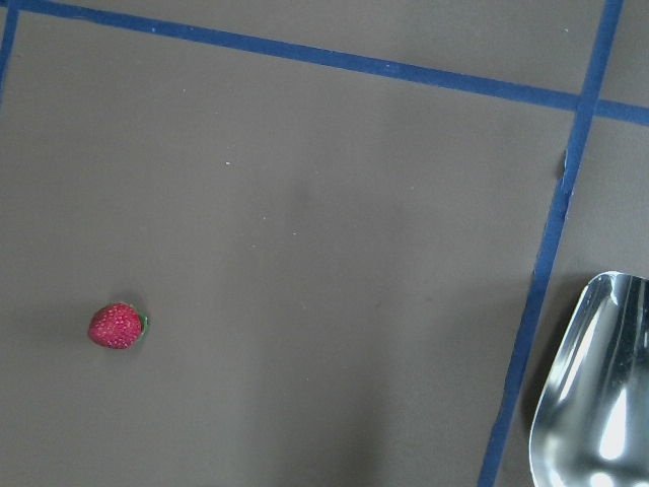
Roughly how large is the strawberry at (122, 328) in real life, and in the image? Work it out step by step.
Real size ≈ 3.3 cm
Edges: (94, 315), (139, 337)
Size in the image = √((139 - 94)² + (337 - 315)²) = 50 px
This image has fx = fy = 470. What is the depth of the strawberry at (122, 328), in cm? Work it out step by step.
Depth = focal length · real size / size in the image = 470 · 3.3 / 50 = 31.0 cm
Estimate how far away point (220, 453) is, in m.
0.326
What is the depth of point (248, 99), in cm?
31.5
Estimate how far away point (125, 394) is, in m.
0.336
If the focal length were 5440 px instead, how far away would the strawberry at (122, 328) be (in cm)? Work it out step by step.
Depth = focal length · real size / size in the image = 5440 · 3.3 / 50 = 359.0 cm
